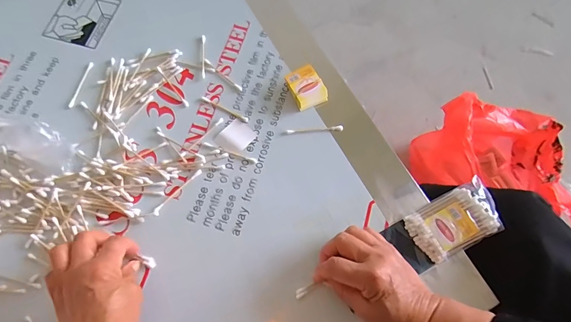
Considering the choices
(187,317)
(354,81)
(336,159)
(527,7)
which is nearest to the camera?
(187,317)

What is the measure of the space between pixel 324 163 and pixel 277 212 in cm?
8.5

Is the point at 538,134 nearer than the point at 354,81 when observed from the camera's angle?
Yes

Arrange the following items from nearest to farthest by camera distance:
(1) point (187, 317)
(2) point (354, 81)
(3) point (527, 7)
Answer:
(1) point (187, 317) → (2) point (354, 81) → (3) point (527, 7)

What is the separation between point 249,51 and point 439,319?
401mm

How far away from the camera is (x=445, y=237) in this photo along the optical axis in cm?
38.2

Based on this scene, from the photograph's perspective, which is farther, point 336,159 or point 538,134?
point 538,134

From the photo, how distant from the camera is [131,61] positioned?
1.608 ft

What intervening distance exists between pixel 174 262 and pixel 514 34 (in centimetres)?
121.0

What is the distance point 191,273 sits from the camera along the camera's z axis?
403 millimetres

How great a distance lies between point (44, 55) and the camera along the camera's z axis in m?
0.507

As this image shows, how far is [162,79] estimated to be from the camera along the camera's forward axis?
1.573ft

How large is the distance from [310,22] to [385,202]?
0.805 m

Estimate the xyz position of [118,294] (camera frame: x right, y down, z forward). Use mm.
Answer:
(-156, 125, 326)

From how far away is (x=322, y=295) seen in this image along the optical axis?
39.2 cm

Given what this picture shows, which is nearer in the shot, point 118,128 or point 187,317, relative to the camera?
point 187,317

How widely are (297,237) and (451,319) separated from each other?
17.4cm

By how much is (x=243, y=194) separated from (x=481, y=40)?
0.947 meters

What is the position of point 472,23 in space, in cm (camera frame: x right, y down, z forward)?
(55.5, -40.9, 103.5)

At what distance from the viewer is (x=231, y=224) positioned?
1.365ft

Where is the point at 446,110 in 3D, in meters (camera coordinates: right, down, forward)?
(0.319, -0.100, 0.689)

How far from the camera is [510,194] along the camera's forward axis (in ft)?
1.318

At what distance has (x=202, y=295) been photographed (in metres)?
0.399
